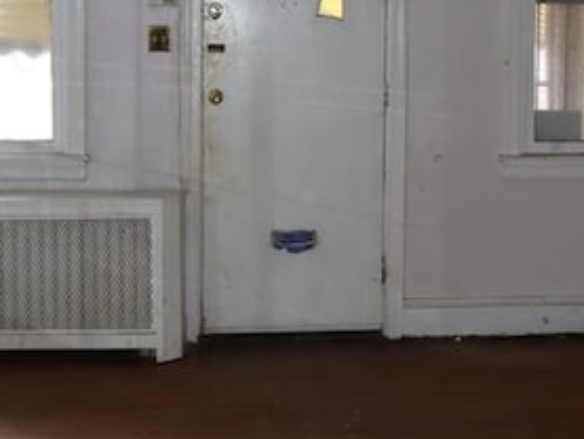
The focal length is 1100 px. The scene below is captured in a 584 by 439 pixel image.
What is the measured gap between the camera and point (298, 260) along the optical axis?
195 inches

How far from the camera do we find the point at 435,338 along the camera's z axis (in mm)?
4984

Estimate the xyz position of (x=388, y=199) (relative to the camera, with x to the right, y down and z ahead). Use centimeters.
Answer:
(44, -9, 493)

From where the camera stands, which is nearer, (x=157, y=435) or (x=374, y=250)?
(x=157, y=435)

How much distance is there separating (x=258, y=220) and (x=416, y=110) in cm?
86

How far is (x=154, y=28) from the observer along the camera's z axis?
15.7 feet

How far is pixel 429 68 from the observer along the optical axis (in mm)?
4857

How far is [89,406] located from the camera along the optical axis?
4182 mm

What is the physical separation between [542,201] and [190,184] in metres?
1.59

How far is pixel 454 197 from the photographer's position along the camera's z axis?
4.95 metres

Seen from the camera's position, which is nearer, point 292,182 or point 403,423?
point 403,423

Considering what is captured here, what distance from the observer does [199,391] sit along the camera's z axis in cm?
433

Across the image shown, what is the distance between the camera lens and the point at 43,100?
4868mm

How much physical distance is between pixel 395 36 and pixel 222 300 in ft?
4.59

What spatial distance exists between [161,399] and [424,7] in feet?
6.64

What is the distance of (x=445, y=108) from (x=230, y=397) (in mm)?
1612

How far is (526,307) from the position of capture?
5.02m

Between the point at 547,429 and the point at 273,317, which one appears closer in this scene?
the point at 547,429

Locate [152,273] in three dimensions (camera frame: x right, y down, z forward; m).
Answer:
(-0.58, 0.22, 4.65)

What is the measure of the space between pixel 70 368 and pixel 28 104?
45.5 inches

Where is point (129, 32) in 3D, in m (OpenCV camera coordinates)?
(-0.71, -0.81, 4.80)
